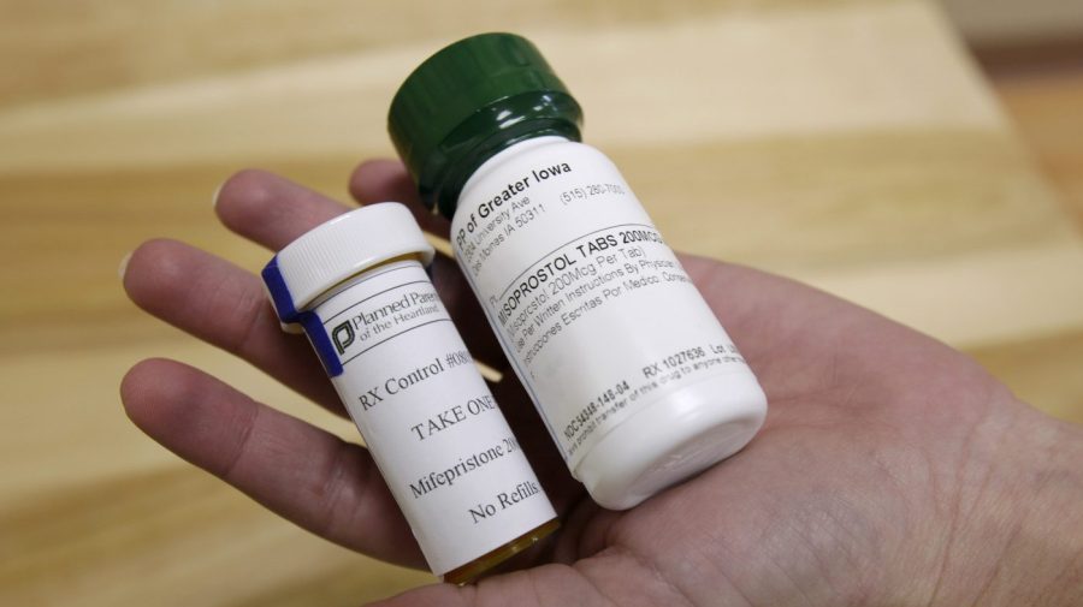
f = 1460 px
> Quick one: depth of the green bottle cap near [474, 111] (cm)? Tell me briefly.
About 24.2 centimetres from the camera.
> The small pill bottle near [572, 272]: how wide (cm)? Tell me briefly.
About 3.8 centimetres across.
> Determine the distance from the white bottle cap near [341, 254] to the white label near [581, 290]. Report lengths in cm. Tell me briefly.
Around 4.0 centimetres, point to point.
> Any idea how far the small pill bottle near [572, 272] is from the green bottle cap near [474, 111] (cm)? Tell me briefly.
Roughly 3.3 centimetres.
> How long would the small pill bottle near [572, 272] be if I held it up to a ruler (cm)? Tell me briefly.
8.0 centimetres.
